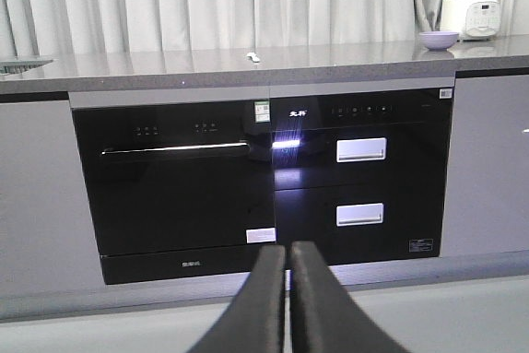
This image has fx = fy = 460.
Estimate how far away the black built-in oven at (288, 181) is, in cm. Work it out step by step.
True size ~ 116.4 cm
Endpoints: (89, 196), (445, 170)
Size in the image = sqrt((445 - 89)**2 + (196 - 170)**2) = 357 px
Depth = focal length * true size / size in the image = 460 * 116.4 / 357 = 150.0 cm
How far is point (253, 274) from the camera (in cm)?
9.8
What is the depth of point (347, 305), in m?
0.090
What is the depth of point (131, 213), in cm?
149.3
